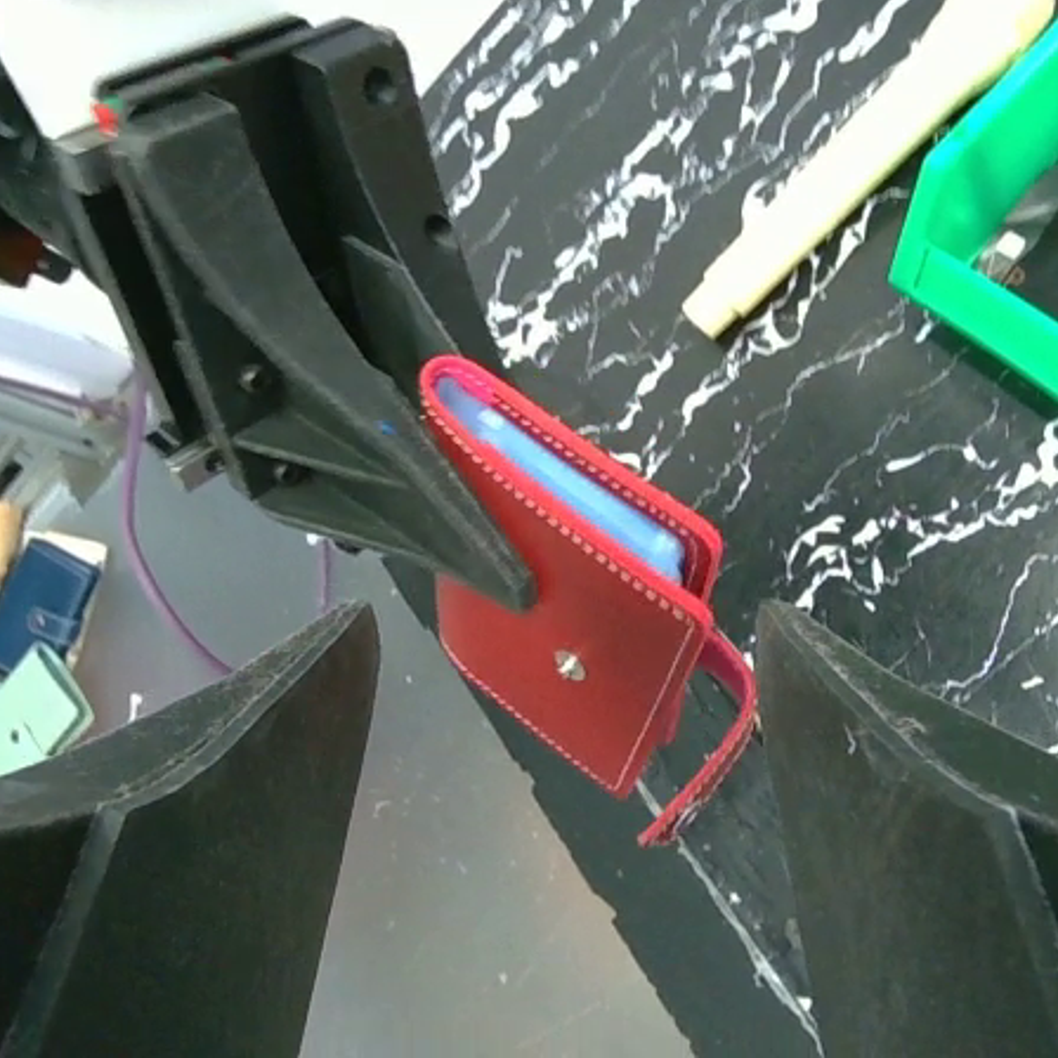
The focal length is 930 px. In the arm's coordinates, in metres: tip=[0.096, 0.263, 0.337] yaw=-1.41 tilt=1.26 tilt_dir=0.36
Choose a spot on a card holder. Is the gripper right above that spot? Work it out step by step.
Card holder: at (596, 662)
Spot straight below the gripper: (668, 660)
Offset right in the picture ≈ -0.024 m
Offset up in the picture ≈ 0.004 m
Picture right, in the arm's axes = (cos(yaw), sin(yaw)) = (cos(-1.41), sin(-1.41)) = (0.160, -0.987)
Picture up, in the arm's axes = (-sin(yaw), cos(yaw)) = (0.987, 0.160)
Move = offset right · picture right + offset up · picture up = -0.024 · (0.160, -0.987) + 0.004 · (0.987, 0.160) = (0.000, 0.024) m
Target = tip + move = (0.096, 0.263) + (0.000, 0.024) = (0.096, 0.287) m
Distance to move = √(0.000² + 0.024²) = 0.024 m
Lined up (within 0.02 m)? 0.024 ≥ 0.02, so no
